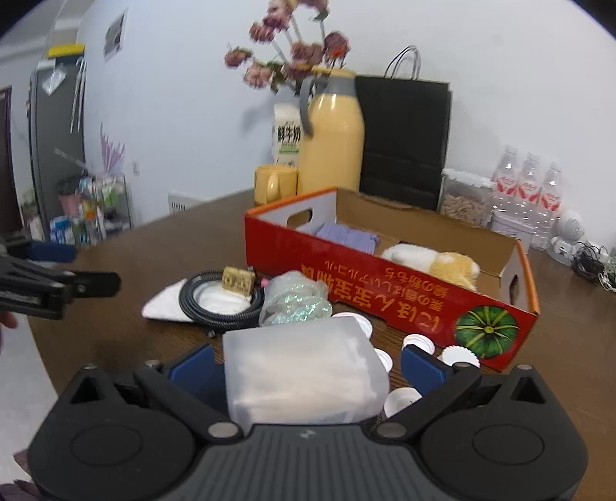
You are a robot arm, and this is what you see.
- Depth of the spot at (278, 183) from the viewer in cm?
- 55.0 cm
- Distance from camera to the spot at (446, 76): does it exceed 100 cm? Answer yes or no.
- no
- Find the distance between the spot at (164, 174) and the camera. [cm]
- 125.4 cm
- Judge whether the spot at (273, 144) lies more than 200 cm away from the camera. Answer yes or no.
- no
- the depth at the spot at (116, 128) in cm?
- 136.8 cm
